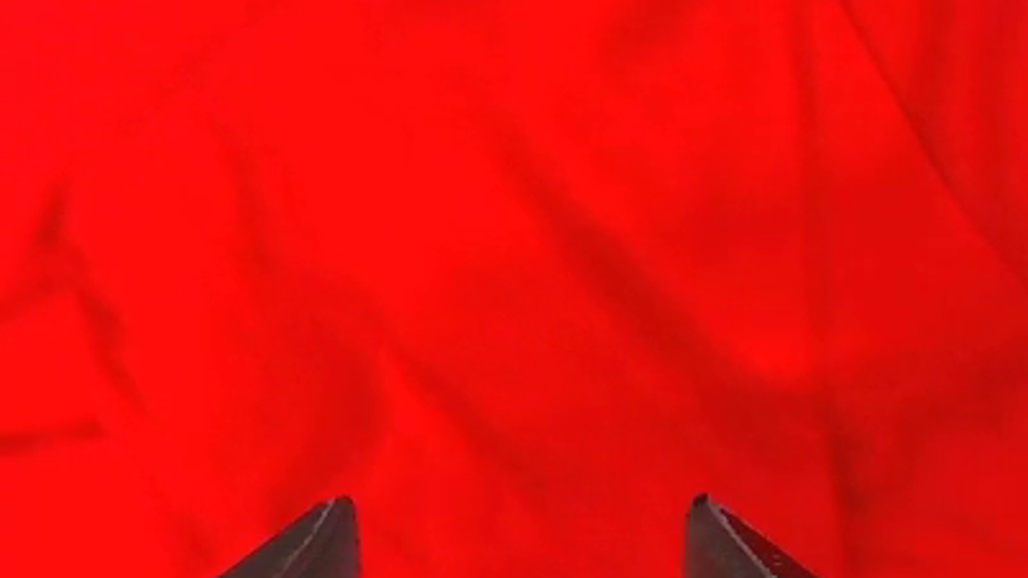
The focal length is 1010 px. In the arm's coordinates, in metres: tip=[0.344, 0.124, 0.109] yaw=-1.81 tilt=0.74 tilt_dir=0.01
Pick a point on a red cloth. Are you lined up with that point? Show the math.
Red cloth: pixel (520, 162)
Going straight down, the gripper lands at: (611, 419)
Offset right in the image ≈ -0.021 m
Offset up in the image ≈ 0.060 m
Image right, in the arm's axes = (cos(yaw), sin(yaw)) = (cos(-1.81), sin(-1.81)) = (-0.237, -0.972)
Image up, in the arm's axes = (-sin(yaw), cos(yaw)) = (0.972, -0.237)
Move = offset right * image right + offset up * image up = -0.021 * (-0.237, -0.972) + 0.060 * (0.972, -0.237) = (0.063, 0.006) m
Target = tip + move = (0.344, 0.124) + (0.063, 0.006) = (0.407, 0.130) m
Distance to move = sqrt(0.063^2 + 0.006^2) = 0.063 m
Lined up (within 0.02 m)? 0.063 >= 0.02, so no
